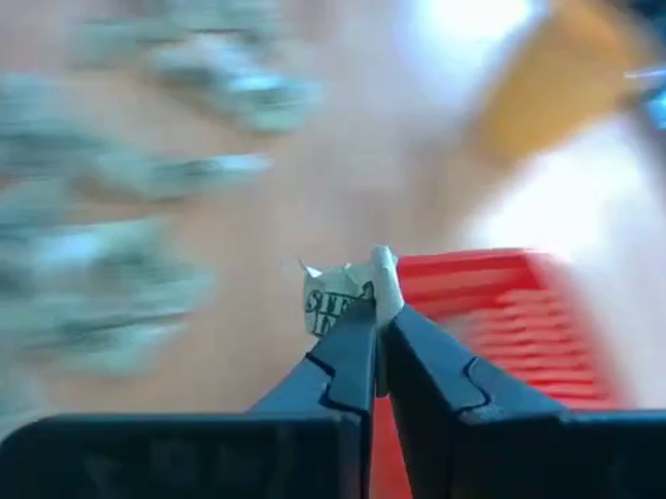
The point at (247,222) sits 0.236 metres from the camera.
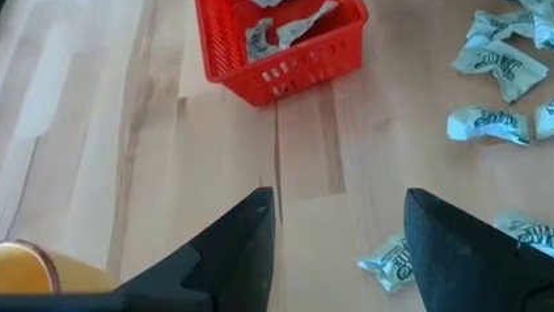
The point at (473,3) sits 0.304 metres from the camera.
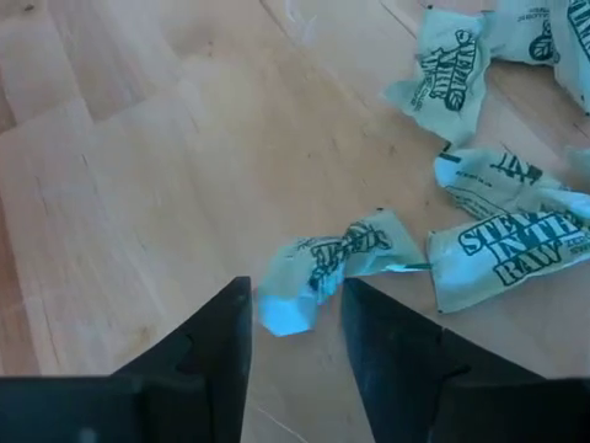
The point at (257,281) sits 0.124 metres from the camera.
